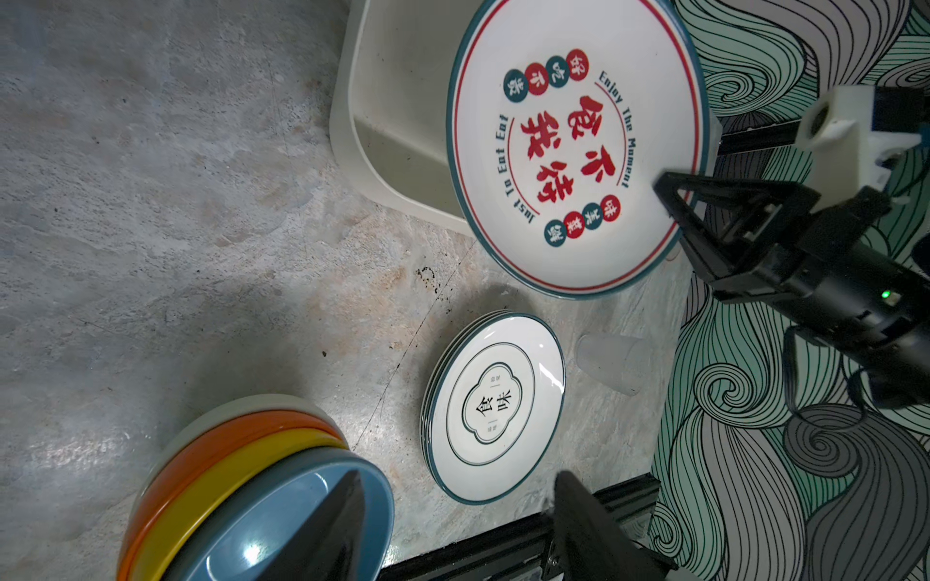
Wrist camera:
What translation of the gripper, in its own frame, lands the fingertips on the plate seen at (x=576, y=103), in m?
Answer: 0.085 m to the right, 0.099 m up, 0.193 m forward
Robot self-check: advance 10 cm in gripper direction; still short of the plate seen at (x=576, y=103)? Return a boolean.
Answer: true
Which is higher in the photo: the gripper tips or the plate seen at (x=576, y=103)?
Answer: the plate seen at (x=576, y=103)
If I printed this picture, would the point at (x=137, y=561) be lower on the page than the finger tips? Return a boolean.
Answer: true
